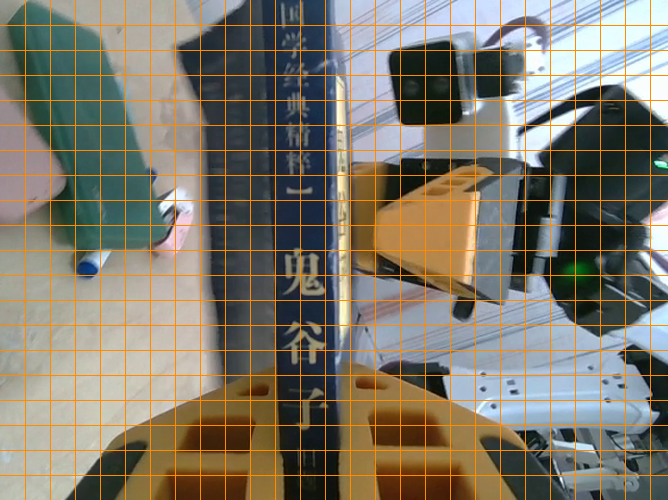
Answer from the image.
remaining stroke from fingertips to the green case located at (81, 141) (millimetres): 238
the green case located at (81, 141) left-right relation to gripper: left
